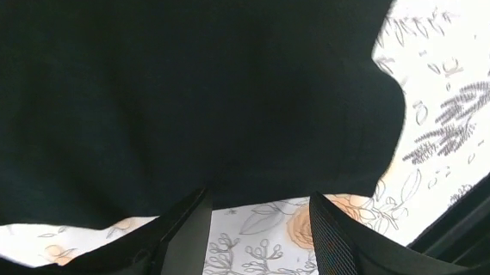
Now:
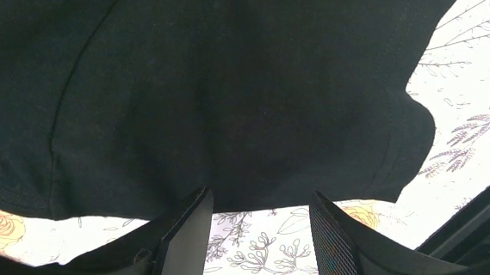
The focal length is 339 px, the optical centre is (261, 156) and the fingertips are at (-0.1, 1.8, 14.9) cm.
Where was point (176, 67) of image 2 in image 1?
[72, 42]
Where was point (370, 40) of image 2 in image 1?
out of view
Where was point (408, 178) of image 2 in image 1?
[380, 168]
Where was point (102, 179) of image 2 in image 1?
[11, 182]
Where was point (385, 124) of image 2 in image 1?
[340, 104]
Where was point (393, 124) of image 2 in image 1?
[350, 103]
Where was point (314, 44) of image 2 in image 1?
[247, 2]
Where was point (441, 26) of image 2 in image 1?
out of view
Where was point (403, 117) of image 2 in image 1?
[363, 93]
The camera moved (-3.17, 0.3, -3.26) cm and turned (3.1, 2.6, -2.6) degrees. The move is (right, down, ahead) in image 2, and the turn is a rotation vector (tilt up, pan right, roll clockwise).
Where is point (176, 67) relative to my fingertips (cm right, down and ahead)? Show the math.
In image 1: (72, 42)
Lens distortion: small
Without the rotation = (72, 42) rotated by (-3.1, -2.6, 2.6) degrees = (60, 51)
Shift in x = 60 - 176 = -116 px
Pixels from centre = 60 - 261 = -201 px
Depth = (focal length * move right - pixels from centre * move ahead) / shift = (339 * (-3.17) - (-201) * (-3.26)) / (-116) = (-1074.63 - 655.26) / (-116) = -1729.89 / (-116) = 14.9 cm
Right of the camera = (x - centre x) * depth / focal length = (176 - 261) * 14.9 / 339 = -3.7 cm
Down from the camera = (y - centre y) * depth / focal length = (67 - 156) * 14.9 / 339 = -3.9 cm
From the fingertips = (right, down, depth) - fingertips = (-3.7, -3.9, 14.9) - (-0.1, 1.8, 14.9) = (-3.6, -5.7, 0.0) cm
Is that point where the fingertips would close? no
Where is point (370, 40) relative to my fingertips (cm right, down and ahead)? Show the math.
In image 1: out of view, so can't triangulate
Depth by eye: about 15.2 cm
Right of the camera = (x - centre x) * depth / focal length = (370 - 261) * 15.2 / 339 = 4.9 cm
Down from the camera = (y - centre y) * depth / focal length = (40 - 156) * 15.2 / 339 = -5.2 cm
From the fingertips = (right, down, depth) - fingertips = (4.9, -5.2, 15.2) - (-0.1, 1.8, 14.9) = (5.0, -7.0, 0.3) cm
Is that point where the fingertips would close? no
